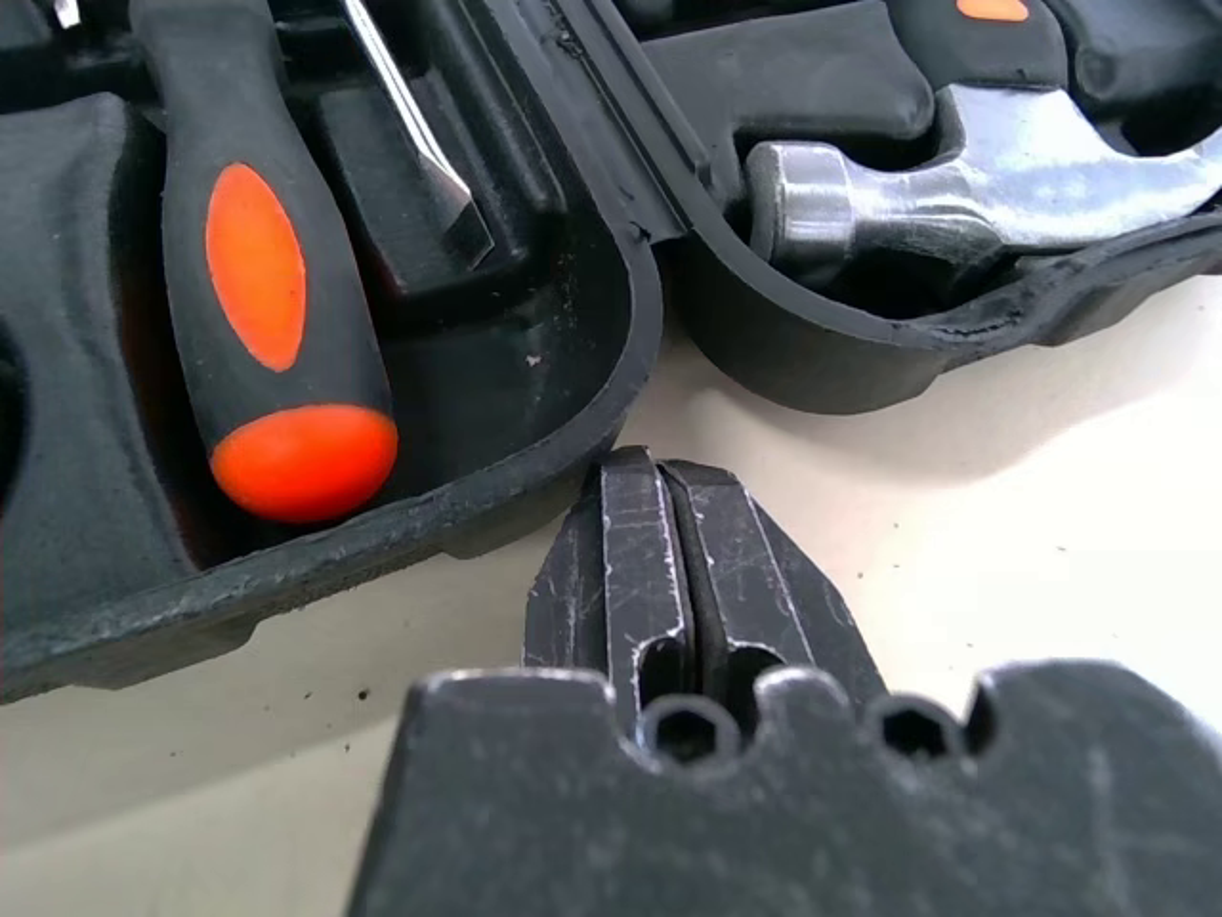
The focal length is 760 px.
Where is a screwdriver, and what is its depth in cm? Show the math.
Position in the image: (273, 325)
Opposite edges: (167, 276), (344, 229)
Apparent span = √((344 - 167)² + (276 - 229)²) = 183 px
Physical span ≈ 2.4 cm
Depth = focal length · physical span / apparent span = 760 · 2.4 / 183 = 10.0 cm
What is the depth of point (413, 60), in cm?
13.1
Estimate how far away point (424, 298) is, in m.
0.114
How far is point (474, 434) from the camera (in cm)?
11.3
